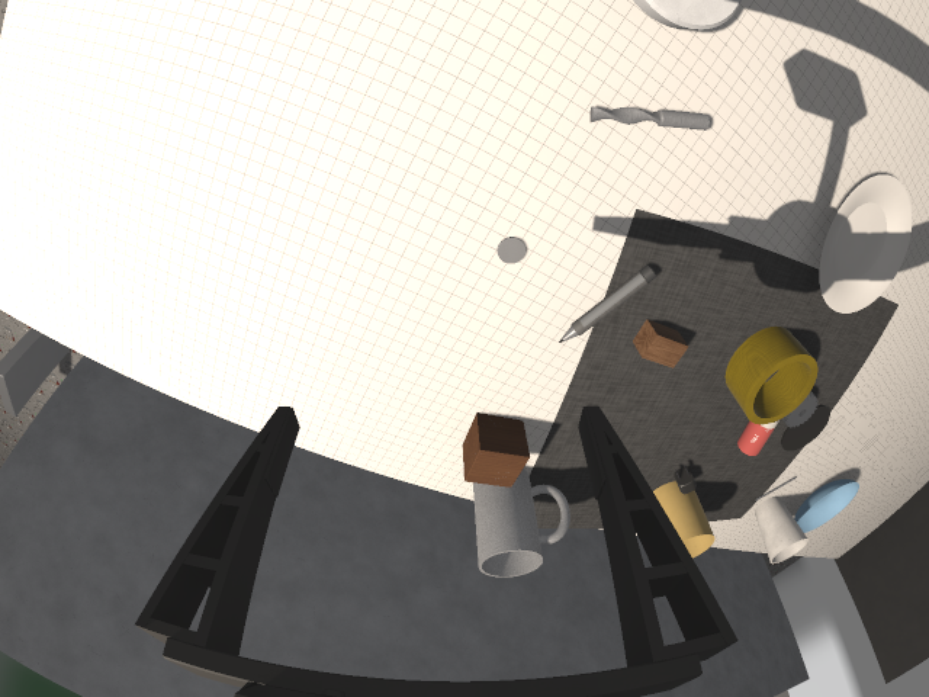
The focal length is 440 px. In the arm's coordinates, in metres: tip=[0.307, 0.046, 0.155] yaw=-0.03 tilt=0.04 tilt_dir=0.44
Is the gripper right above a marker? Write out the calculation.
Marker: pixel (610, 302)
Going straight down, the gripper lands at: (439, 217)
Offset right in the image ≈ 0.134 m
Offset up in the image ≈ -0.068 m
Image right, in the arm's axes = (cos(yaw), sin(yaw)) = (cos(-0.03), sin(-0.03)) = (1.000, -0.030)
Image up, in the arm's axes = (-sin(yaw), cos(yaw)) = (0.030, 1.000)
Move = offset right * image right + offset up * image up = 0.134 * (1.000, -0.030) + (-0.068) * (0.030, 1.000) = (0.132, -0.072) m
Goal = tip + move = (0.307, 0.046) + (0.132, -0.072) = (0.439, -0.026) m
Length of the move = sqrt(0.132^2 + (-0.072)^2) = 0.150 m
Lined up (within 0.02 m)? 0.150 >= 0.02, so no
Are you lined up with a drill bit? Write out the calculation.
Drill bit: pixel (653, 116)
Going straight down, the gripper lands at: (439, 217)
Offset right in the image ≈ 0.147 m
Offset up in the image ≈ 0.081 m
Image right, in the arm's axes = (cos(yaw), sin(yaw)) = (cos(-0.03), sin(-0.03)) = (1.000, -0.030)
Image up, in the arm's axes = (-sin(yaw), cos(yaw)) = (0.030, 1.000)
Move = offset right * image right + offset up * image up = 0.147 * (1.000, -0.030) + 0.081 * (0.030, 1.000) = (0.149, 0.077) m
Goal = tip + move = (0.307, 0.046) + (0.149, 0.077) = (0.456, 0.123) m
Length of the move = sqrt(0.149^2 + 0.077^2) = 0.168 m
Lined up (within 0.02 m)? 0.168 >= 0.02, so no
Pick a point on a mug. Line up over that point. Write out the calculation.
Mug: pixel (513, 526)
Going straight down, the gripper lands at: (439, 217)
Offset right in the image ≈ 0.059 m
Offset up in the image ≈ -0.276 m
Image right, in the arm's axes = (cos(yaw), sin(yaw)) = (cos(-0.03), sin(-0.03)) = (1.000, -0.030)
Image up, in the arm's axes = (-sin(yaw), cos(yaw)) = (0.030, 1.000)
Move = offset right * image right + offset up * image up = 0.059 * (1.000, -0.030) + (-0.276) * (0.030, 1.000) = (0.051, -0.278) m
Goal = tip + move = (0.307, 0.046) + (0.051, -0.278) = (0.358, -0.232) m
Length of the move = sqrt(0.051^2 + (-0.278)^2) = 0.283 m
Already lined up (within 0.02 m)? 0.283 >= 0.02, so no
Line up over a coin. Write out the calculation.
Coin: pixel (511, 250)
Going straight down, the gripper lands at: (439, 217)
Offset right in the image ≈ 0.053 m
Offset up in the image ≈ -0.026 m
Image right, in the arm's axes = (cos(yaw), sin(yaw)) = (cos(-0.03), sin(-0.03)) = (1.000, -0.030)
Image up, in the arm's axes = (-sin(yaw), cos(yaw)) = (0.030, 1.000)
Move = offset right * image right + offset up * image up = 0.053 * (1.000, -0.030) + (-0.026) * (0.030, 1.000) = (0.052, -0.028) m
Goal = tip + move = (0.307, 0.046) + (0.052, -0.028) = (0.359, 0.018) m
Length of the move = sqrt(0.052^2 + (-0.028)^2) = 0.059 m
Already lined up (within 0.02 m)? 0.059 >= 0.02, so no
